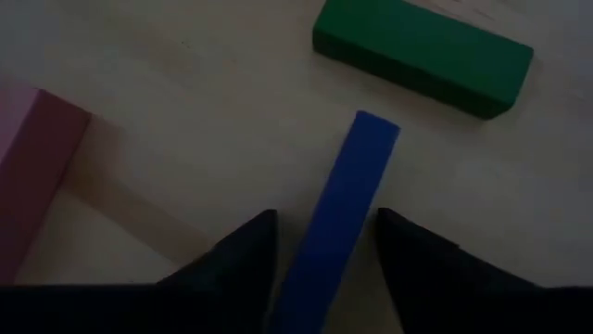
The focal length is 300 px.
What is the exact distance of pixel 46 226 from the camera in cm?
11.5

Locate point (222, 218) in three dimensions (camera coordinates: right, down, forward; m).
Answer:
(-0.028, 0.018, 0.111)

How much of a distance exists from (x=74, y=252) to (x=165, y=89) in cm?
7.1

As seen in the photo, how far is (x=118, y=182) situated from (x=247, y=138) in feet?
0.174

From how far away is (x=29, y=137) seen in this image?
0.102 m

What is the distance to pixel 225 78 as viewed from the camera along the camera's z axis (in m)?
0.120

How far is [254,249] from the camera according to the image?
0.072m

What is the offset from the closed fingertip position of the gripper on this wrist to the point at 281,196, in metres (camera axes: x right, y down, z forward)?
(-0.017, -0.008, 0.001)

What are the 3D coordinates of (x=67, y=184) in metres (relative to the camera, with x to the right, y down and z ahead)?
(-0.091, 0.007, 0.117)

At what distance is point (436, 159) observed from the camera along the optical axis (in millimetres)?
108

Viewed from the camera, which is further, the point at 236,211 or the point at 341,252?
the point at 236,211

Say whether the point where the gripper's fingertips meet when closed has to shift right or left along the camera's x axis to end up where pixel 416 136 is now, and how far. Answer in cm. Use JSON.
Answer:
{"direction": "right", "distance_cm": 3.2}

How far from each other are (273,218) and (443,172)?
0.063 meters

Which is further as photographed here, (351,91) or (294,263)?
(351,91)

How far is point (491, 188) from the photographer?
10.5cm

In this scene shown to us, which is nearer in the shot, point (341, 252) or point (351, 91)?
point (341, 252)

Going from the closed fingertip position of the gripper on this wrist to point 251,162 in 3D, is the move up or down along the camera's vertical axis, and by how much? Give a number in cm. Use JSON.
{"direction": "up", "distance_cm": 2.1}

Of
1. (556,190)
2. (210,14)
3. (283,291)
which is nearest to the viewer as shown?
(283,291)

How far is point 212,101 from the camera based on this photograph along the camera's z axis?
0.118 m

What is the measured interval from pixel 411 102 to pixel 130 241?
117 mm

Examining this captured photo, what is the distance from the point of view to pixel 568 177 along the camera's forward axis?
10.4cm

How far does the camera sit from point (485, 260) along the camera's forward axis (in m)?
0.101

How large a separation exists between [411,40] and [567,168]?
7.1 cm

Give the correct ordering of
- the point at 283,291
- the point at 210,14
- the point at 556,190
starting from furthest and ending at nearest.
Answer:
1. the point at 210,14
2. the point at 556,190
3. the point at 283,291

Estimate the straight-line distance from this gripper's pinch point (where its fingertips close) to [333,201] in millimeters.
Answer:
27

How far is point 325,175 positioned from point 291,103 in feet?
0.102

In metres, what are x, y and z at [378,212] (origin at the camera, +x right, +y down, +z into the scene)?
(0.028, 0.016, 0.106)
